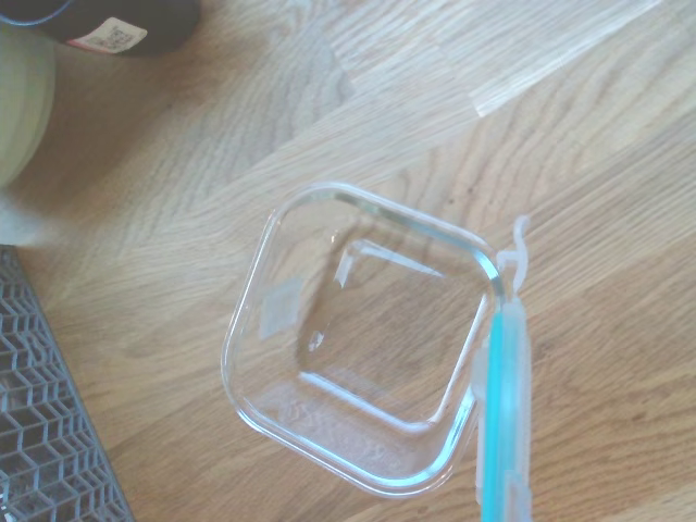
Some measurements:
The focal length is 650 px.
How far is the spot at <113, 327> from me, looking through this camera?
Maybe 16.7 in.
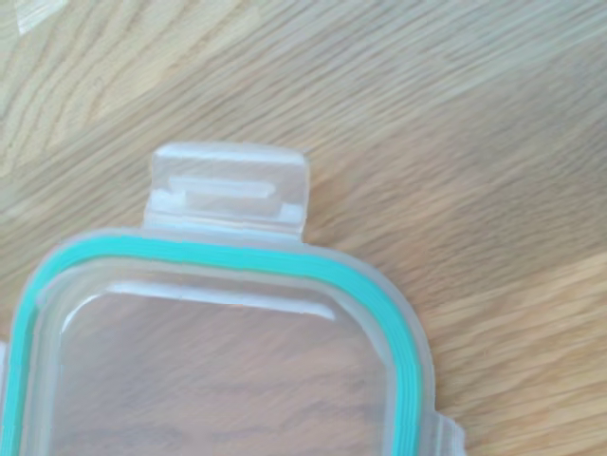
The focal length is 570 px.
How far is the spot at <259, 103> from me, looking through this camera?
Maybe 7.1 in.
